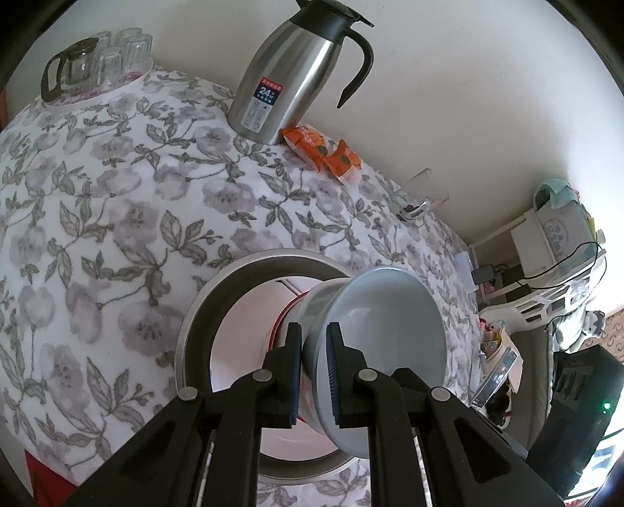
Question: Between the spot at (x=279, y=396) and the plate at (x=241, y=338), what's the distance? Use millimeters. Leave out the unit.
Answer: 124

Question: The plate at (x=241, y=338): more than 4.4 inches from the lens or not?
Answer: Yes.

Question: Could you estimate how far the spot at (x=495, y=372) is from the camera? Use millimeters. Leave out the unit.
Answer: 390

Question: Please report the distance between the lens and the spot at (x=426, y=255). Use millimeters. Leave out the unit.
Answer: 494

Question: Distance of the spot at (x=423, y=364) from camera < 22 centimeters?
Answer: Yes.

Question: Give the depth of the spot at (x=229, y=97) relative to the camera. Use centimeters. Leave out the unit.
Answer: 37.5

